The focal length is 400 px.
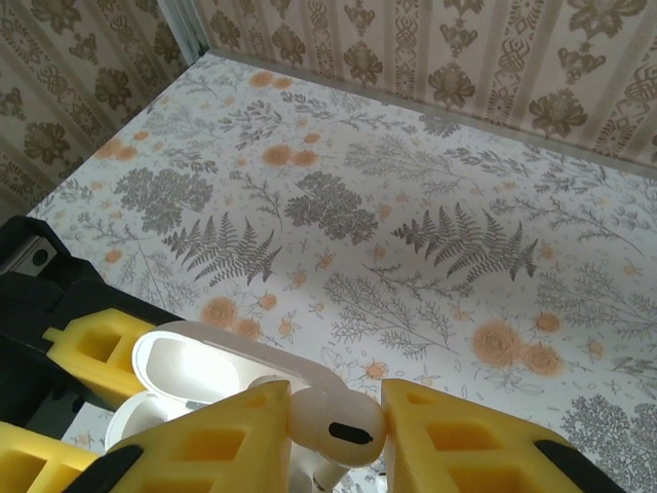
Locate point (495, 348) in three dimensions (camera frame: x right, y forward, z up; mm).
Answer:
(158, 386, -99)

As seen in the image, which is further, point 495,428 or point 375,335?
point 375,335

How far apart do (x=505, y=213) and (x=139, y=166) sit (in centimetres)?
50.9

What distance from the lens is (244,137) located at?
0.593 m

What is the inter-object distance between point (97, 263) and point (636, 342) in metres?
0.603

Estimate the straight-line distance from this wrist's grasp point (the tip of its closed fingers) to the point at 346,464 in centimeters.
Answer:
1.5

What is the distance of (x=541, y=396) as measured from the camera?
1.173 ft

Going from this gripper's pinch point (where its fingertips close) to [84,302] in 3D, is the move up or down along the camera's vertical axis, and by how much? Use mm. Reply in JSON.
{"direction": "up", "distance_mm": 18}

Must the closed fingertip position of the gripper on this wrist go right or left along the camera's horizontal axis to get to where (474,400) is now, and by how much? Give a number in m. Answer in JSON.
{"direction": "right", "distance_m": 0.130}

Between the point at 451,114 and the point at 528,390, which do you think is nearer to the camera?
the point at 528,390

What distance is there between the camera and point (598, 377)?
360mm

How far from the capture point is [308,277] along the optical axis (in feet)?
1.489

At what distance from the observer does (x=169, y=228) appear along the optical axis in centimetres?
51.9

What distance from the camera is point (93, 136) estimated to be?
2.247ft

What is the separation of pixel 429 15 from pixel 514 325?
15.20 inches

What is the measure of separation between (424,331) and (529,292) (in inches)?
4.59

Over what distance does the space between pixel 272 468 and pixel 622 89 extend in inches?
21.50

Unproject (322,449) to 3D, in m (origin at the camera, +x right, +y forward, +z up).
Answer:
(-0.002, 0.081, -0.041)

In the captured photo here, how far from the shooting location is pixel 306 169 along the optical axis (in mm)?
541

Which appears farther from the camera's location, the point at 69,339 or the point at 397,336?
the point at 397,336

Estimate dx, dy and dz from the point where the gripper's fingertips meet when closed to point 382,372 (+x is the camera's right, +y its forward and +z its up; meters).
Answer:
(0.048, 0.295, -0.087)

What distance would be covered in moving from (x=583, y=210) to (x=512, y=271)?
0.392 ft

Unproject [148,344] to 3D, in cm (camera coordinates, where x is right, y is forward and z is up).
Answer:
(-4.7, 10.2, -2.5)

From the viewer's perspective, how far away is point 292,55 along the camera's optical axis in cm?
68.3

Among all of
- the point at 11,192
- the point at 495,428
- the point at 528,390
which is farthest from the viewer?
the point at 11,192

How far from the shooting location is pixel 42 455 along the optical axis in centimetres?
9.9

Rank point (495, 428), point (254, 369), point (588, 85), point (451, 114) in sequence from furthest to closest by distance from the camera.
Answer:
point (451, 114) → point (588, 85) → point (254, 369) → point (495, 428)
